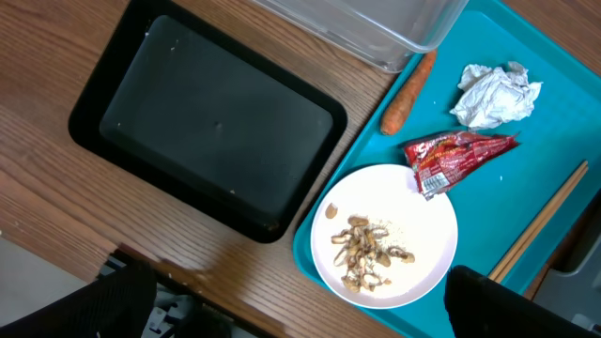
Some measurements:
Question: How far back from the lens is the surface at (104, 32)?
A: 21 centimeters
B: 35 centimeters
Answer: B: 35 centimeters

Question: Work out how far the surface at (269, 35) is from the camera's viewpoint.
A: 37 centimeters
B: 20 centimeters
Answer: A: 37 centimeters

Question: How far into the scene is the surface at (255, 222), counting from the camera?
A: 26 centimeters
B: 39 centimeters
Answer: B: 39 centimeters

